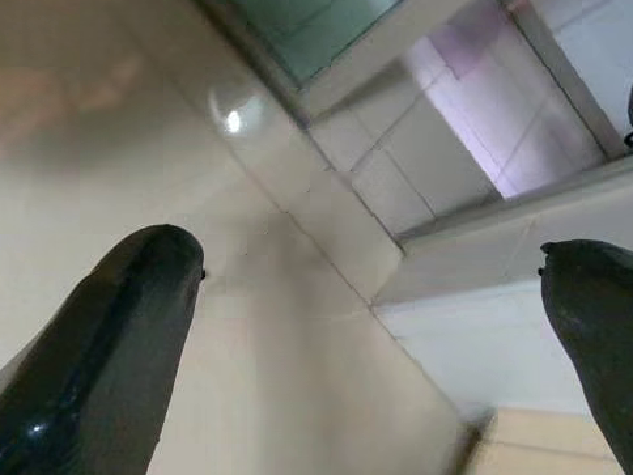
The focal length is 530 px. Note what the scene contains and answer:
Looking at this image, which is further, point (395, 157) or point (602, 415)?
point (395, 157)

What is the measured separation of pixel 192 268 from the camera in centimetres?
9.7

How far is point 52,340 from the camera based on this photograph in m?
0.07

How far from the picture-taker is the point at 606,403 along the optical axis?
0.282ft

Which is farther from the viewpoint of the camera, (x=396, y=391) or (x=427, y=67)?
(x=427, y=67)

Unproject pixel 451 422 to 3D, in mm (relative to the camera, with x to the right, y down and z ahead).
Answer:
(271, 367, 1065)

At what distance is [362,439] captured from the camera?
0.93 m

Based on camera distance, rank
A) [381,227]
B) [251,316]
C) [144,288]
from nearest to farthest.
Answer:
[144,288], [251,316], [381,227]

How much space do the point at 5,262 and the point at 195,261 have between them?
0.72 meters

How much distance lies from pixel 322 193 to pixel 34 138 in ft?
1.54

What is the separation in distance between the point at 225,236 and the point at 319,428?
35.2 centimetres

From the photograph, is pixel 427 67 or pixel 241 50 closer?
pixel 241 50

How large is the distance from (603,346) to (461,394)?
1.01 metres

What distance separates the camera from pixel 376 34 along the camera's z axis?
801 millimetres

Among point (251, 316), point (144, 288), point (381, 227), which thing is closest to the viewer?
point (144, 288)

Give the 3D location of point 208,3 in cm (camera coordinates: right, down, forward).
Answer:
(-18.5, -40.3, 88.9)

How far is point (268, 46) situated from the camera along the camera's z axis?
3.132 feet

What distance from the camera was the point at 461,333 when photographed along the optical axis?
88.6 cm

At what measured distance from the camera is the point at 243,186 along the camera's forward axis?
0.87m

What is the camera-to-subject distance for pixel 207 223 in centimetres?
84.2

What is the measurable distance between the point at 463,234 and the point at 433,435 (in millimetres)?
393

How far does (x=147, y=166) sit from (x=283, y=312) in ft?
1.04

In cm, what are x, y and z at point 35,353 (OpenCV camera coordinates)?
(-3.4, 1.4, 6.5)
